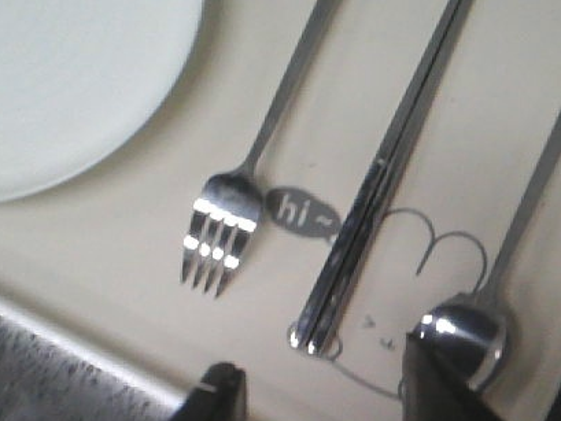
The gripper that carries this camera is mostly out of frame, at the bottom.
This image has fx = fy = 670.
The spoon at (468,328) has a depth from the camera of 24.6 centimeters.
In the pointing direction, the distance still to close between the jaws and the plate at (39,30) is 18.8 centimeters.
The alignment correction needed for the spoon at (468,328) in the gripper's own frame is 5.1 centimeters right and 5.1 centimeters down.
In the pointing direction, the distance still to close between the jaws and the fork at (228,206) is 14.5 centimeters.
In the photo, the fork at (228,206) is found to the left of the gripper.
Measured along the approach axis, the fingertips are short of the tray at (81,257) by 14.7 centimeters.
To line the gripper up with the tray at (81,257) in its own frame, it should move 9.7 centimeters left and 3.5 centimeters down.
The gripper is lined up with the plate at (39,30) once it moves 11.7 centimeters left and 4.7 centimeters up.
